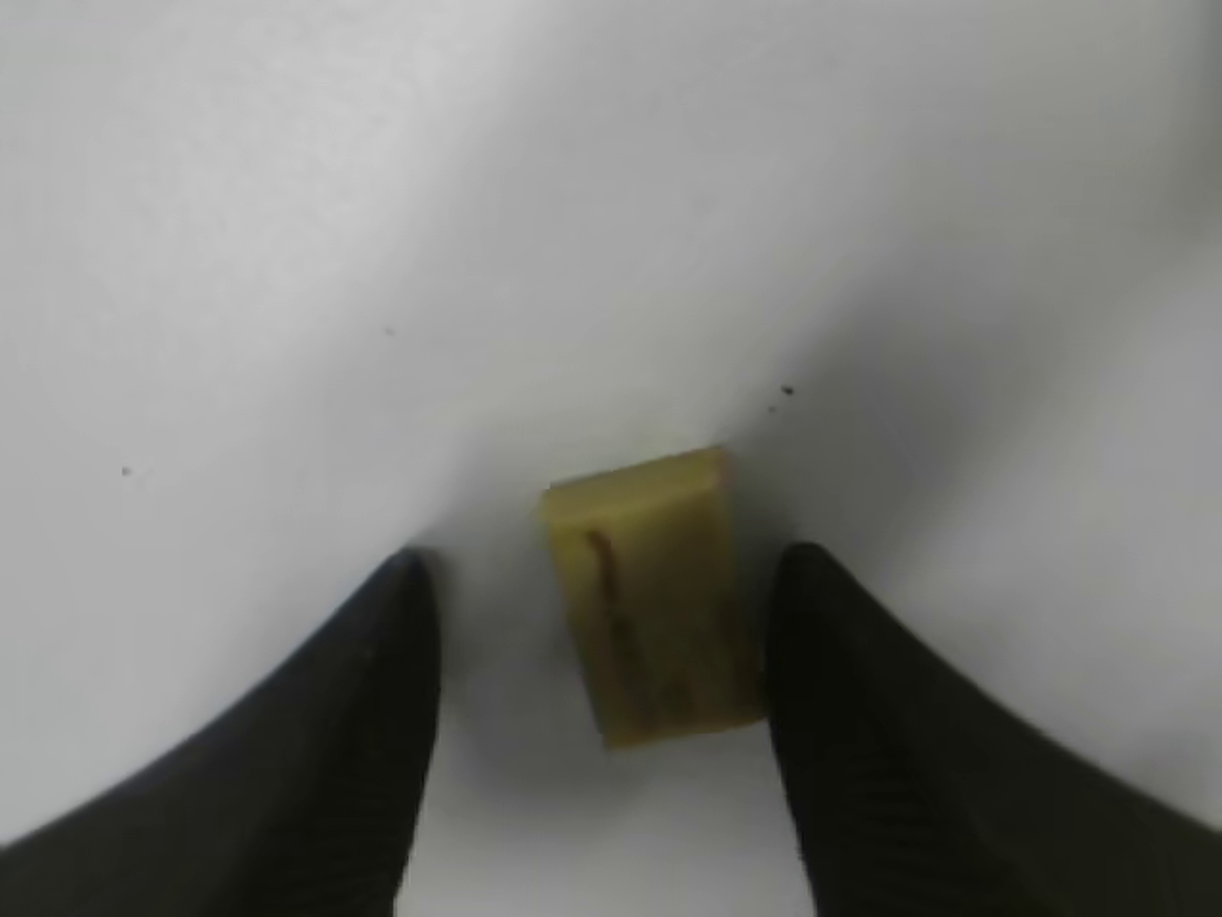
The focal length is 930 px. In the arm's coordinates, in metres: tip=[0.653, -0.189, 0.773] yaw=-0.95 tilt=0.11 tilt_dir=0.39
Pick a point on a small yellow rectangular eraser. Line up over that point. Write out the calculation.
Small yellow rectangular eraser: at (650, 598)
Spot straight below the gripper: (606, 619)
Gap right in the image ≈ 0.004 m
Gap up in the image ≈ 0.009 m
Image right, in the arm's axes = (cos(yaw), sin(yaw)) = (cos(-0.95), sin(-0.95)) = (0.582, -0.813)
Image up, in the arm's axes = (-sin(yaw), cos(yaw)) = (0.813, 0.582)
Move = gap right × image right + gap up × image up = 0.004 × (0.582, -0.813) + 0.009 × (0.813, 0.582) = (0.010, 0.002) m
New position = tip + move = (0.653, -0.189) + (0.010, 0.002) = (0.663, -0.187) m
Length of the move = √(0.010² + 0.002²) = 0.010 m
Lined up before moving (within 0.02 m)? 0.010 < 0.02, so yes
